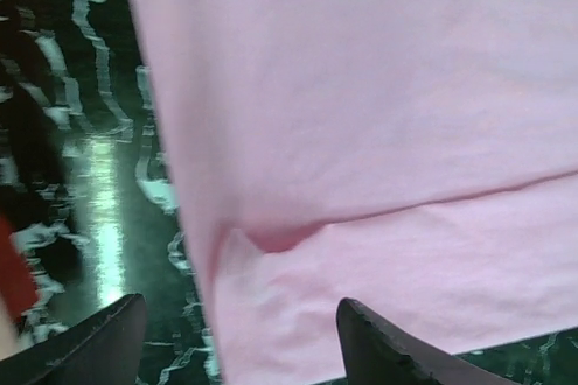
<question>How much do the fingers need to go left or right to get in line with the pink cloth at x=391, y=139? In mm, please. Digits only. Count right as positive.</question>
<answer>84</answer>
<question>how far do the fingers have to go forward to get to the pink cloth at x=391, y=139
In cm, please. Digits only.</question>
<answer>13.7</answer>
